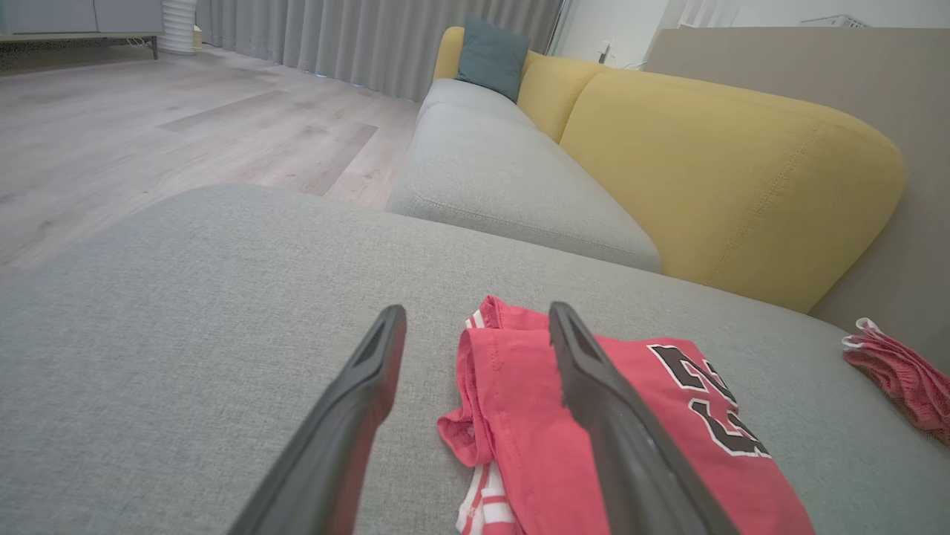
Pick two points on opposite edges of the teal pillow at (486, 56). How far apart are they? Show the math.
True size ≈ 42.2 cm
Edge pixels: (462, 48), (521, 69)
Size in the image = √((521 − 462)² + (69 − 48)²) = 63 px
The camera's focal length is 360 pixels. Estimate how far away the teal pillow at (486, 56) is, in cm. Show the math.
Distance = focal length × true size ÷ size in the image = 360 × 42.2 ÷ 63 = 241.1 cm
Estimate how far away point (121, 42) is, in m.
2.239
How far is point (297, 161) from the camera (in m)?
1.452
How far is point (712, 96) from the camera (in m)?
0.797
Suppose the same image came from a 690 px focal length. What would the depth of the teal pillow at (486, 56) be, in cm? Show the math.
Distance = focal length × true size ÷ size in the image = 690 × 42.2 ÷ 63 = 462.2 cm
